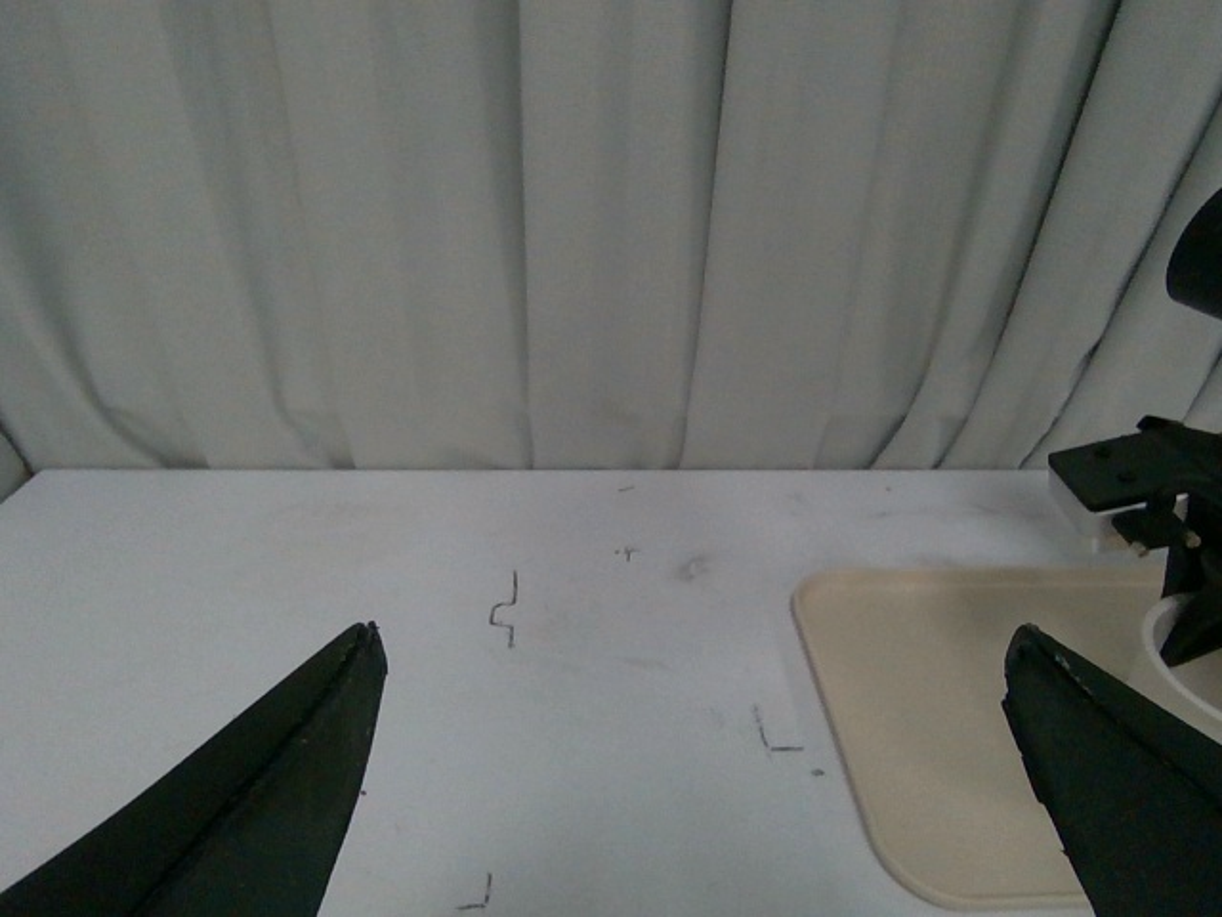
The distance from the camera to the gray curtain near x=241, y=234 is 49.3 cm.
